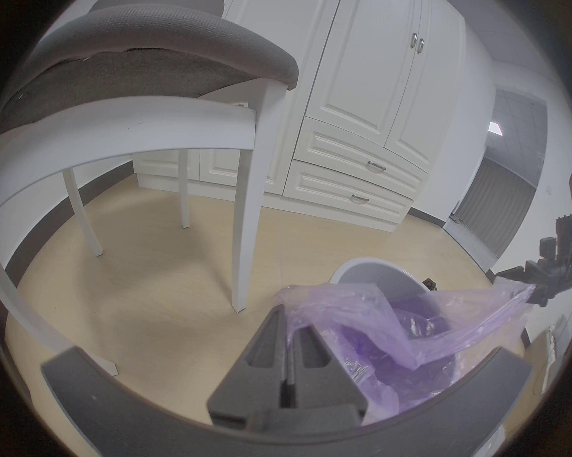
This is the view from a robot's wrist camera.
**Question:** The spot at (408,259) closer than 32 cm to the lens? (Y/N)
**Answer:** N

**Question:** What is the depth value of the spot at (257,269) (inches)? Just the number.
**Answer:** 17.9

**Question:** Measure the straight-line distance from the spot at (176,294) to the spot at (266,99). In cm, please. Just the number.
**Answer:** 42.8

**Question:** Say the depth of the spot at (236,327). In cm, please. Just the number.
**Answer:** 30.2

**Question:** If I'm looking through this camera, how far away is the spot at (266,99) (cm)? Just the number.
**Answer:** 11.3

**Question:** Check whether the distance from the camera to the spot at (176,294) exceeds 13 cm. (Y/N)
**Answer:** Y

